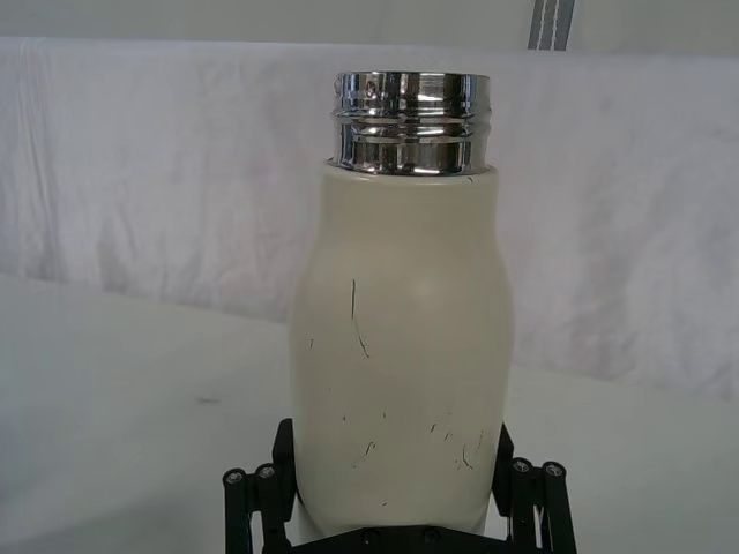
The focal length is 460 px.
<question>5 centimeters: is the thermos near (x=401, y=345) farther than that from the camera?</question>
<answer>Yes</answer>
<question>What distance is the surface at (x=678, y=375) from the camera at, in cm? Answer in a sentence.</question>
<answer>The surface at (x=678, y=375) lies at roughly 49.2 centimeters from the camera.</answer>
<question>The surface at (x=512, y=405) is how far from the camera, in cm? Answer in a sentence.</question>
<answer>The image puts the surface at (x=512, y=405) at a depth of 40.0 centimeters.</answer>
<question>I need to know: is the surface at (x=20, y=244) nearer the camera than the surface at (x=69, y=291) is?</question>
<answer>No</answer>
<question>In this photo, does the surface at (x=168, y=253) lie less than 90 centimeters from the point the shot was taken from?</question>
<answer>Yes</answer>
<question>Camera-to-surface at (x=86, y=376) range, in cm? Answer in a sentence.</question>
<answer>The camera sees the surface at (x=86, y=376) at a depth of 39.8 centimeters.</answer>
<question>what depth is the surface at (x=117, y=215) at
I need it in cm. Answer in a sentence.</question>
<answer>The distance from the camera to the surface at (x=117, y=215) is 61.9 centimeters.</answer>
